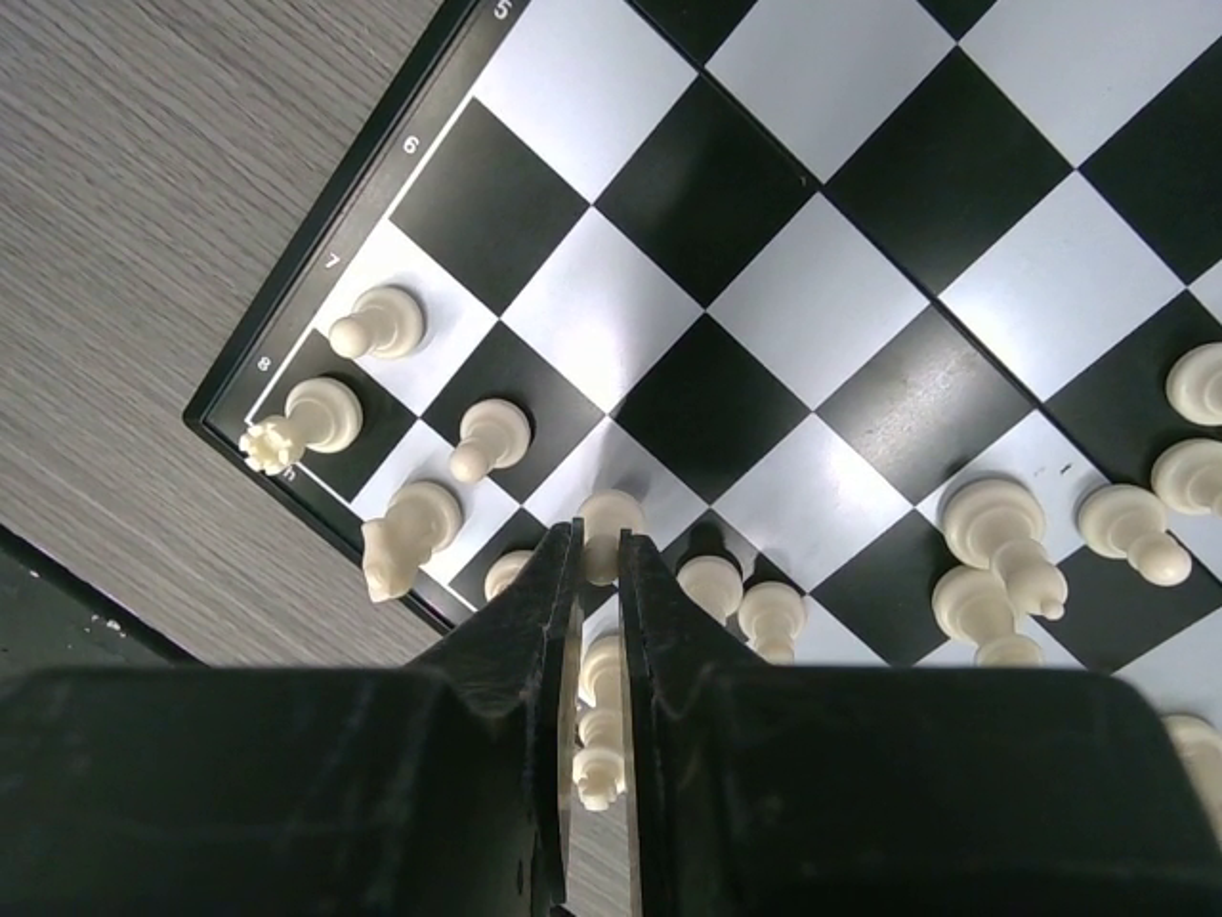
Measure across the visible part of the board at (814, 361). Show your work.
Actual size ≈ 20.6 cm
Endpoints: (218, 361), (1175, 361)
Size in pixels = 1175 - 218 = 957 px
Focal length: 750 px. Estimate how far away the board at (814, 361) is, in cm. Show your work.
Distance = focal length * actual size / size in pixels = 750 * 20.6 / 957 = 16.1 cm
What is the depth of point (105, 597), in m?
0.23
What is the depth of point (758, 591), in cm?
17.2
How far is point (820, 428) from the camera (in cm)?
15.9
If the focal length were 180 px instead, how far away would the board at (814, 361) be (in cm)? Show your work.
Distance = focal length * actual size / size in pixels = 180 * 20.6 / 957 = 3.9 cm
